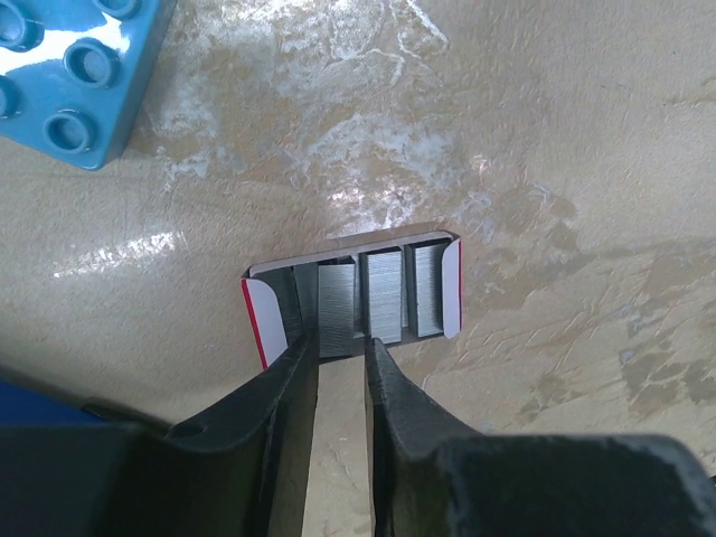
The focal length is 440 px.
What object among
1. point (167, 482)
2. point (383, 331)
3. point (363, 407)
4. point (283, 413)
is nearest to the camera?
point (167, 482)

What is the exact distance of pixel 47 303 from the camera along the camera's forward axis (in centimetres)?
13.3

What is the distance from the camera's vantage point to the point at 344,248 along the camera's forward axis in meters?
0.148

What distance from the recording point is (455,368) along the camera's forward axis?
0.599 ft

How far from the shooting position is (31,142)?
9.9 centimetres

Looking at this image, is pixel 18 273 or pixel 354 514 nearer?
pixel 18 273

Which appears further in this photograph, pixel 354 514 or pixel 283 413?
pixel 354 514

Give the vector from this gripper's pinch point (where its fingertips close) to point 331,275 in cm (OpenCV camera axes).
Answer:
(-0.3, -2.3, -0.6)

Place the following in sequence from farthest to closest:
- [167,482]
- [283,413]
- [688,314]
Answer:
[688,314], [283,413], [167,482]

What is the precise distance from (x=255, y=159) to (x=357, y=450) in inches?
5.08

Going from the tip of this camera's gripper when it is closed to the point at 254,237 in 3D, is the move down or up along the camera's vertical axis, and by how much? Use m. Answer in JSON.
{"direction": "up", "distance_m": 0.035}

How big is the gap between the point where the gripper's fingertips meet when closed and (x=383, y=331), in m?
0.017

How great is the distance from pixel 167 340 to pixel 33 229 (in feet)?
0.168

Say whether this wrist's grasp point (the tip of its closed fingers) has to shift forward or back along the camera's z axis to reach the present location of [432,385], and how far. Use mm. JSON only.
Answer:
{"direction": "forward", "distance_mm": 35}

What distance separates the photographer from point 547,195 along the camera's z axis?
15.8 centimetres

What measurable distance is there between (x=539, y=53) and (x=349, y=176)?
72mm

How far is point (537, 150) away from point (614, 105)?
0.102 feet

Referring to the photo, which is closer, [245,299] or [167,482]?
[167,482]

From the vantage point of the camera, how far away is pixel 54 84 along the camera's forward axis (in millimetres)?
95

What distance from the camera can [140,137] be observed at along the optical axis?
0.396 feet

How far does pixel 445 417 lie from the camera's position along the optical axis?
0.081m

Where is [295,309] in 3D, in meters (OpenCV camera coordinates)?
(-0.023, 0.012, 0.144)

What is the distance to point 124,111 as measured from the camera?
104 millimetres

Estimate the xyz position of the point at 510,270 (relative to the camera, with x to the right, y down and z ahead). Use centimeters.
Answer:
(5.6, -0.1, 16.8)

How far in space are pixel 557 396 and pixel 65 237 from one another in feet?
0.679

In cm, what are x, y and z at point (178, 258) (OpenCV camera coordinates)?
(-5.9, -0.4, 13.7)
